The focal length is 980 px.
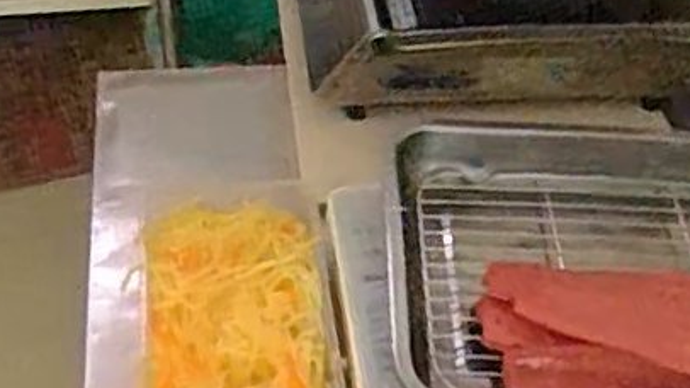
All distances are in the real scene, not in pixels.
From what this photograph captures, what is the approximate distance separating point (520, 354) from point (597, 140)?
0.230 m

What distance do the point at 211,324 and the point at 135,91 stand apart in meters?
0.347

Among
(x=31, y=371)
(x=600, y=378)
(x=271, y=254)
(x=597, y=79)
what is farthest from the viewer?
(x=31, y=371)

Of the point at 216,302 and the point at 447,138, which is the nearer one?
the point at 216,302

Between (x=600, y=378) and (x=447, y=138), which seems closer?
(x=600, y=378)

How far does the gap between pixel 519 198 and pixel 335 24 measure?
30.6 centimetres

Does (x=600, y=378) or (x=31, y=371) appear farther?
(x=31, y=371)

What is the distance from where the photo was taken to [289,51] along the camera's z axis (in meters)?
0.986

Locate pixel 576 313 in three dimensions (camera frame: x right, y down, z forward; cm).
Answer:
(15.7, 8.2, 68.5)

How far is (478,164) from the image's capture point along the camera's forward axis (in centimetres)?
79.9

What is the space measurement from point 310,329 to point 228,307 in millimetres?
61

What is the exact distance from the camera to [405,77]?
35.07 inches

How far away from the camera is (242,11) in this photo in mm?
2226

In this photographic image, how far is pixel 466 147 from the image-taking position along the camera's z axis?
791mm

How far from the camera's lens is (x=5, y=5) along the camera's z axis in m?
2.271

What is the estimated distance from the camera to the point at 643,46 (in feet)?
2.954

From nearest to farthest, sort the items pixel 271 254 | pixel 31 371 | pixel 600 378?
pixel 600 378 → pixel 271 254 → pixel 31 371

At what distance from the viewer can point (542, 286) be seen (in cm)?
70.1

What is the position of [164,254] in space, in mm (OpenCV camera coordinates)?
(-135, 45, 723)

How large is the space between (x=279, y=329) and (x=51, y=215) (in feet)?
4.329

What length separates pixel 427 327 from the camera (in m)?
0.689

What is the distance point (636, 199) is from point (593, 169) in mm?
40

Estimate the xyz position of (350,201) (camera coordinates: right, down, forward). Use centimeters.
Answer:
(0.4, 0.6, 79.6)
